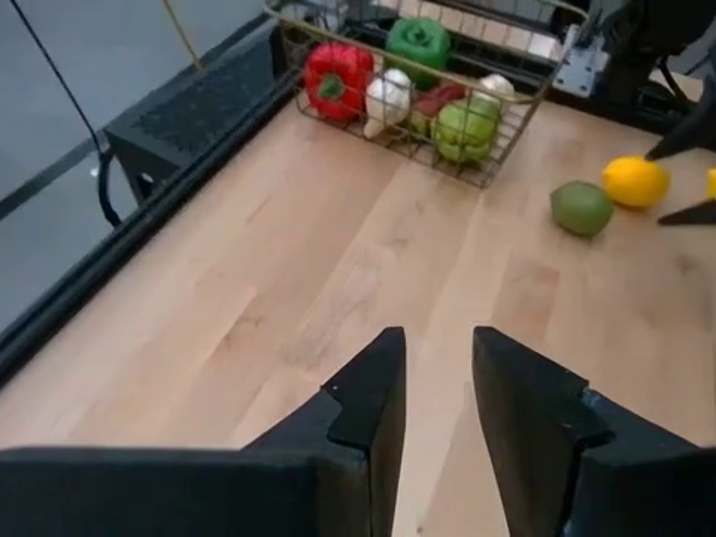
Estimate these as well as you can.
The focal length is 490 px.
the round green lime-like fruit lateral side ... right
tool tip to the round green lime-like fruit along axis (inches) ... 14
